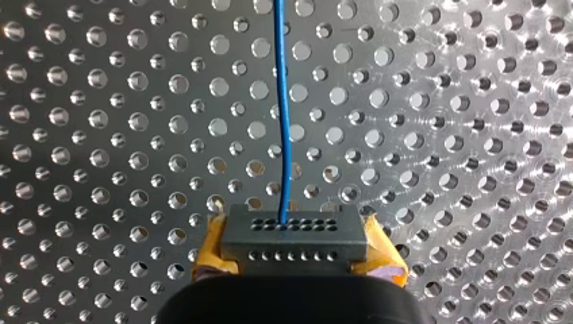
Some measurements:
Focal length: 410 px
> how far apart the perforated desk located at (102,135) and pixel (522,153)
21.5 centimetres.
> What depth would a depth sensor at the camera report for the perforated desk located at (102,135)?
20.8 centimetres.
> Pixel (222,132) — depth?
20.8 centimetres.
> Along the viewing direction, how far away is pixel (254,61)?
20.0 centimetres.
> Q: distance between pixel (222,132) and pixel (100,153)?
6.4 centimetres.
> Guess how far pixel (23,110) is from the lens.
20.6 centimetres.
> I'd like the distance from the camera to pixel (345,39).
19.8 centimetres.
> need distance pixel (254,61) to pixel (558,231)
18.4 centimetres.
